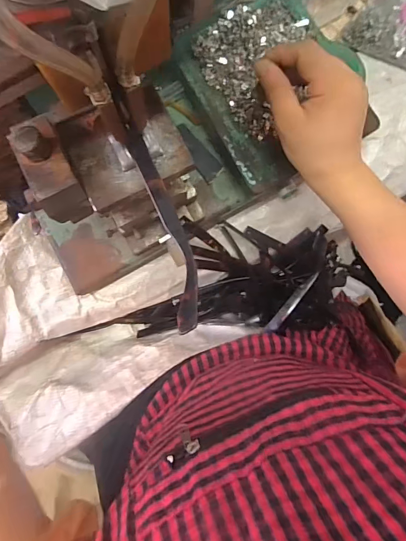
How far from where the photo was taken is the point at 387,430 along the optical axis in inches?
10.85

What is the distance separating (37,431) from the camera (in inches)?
19.38

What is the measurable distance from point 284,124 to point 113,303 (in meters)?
0.281

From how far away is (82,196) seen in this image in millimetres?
250

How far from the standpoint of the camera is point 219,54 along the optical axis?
390mm

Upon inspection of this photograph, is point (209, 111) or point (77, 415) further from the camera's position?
point (77, 415)

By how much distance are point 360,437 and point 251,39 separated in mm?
385

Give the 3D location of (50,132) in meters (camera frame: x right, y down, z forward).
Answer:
(-0.109, -0.098, 0.245)

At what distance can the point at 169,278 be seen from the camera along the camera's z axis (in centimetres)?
46.2

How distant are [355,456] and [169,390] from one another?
21.0 centimetres

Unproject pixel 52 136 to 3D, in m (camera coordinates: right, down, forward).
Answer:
(-0.107, -0.095, 0.246)

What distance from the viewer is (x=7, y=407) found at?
55.8cm

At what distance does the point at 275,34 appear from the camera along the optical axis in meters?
0.393

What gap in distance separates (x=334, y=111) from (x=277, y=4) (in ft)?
0.649

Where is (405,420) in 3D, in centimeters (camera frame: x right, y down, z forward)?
(13.9, 10.2, 28.4)

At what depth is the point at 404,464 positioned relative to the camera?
0.250 metres

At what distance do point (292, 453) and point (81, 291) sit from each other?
0.259 metres

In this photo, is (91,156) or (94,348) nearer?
(91,156)

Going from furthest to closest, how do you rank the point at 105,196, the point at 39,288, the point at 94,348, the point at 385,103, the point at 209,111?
1. the point at 94,348
2. the point at 385,103
3. the point at 39,288
4. the point at 209,111
5. the point at 105,196

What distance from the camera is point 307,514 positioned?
0.758ft

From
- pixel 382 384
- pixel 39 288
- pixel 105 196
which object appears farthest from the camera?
pixel 39 288

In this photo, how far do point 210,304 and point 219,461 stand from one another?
260 mm
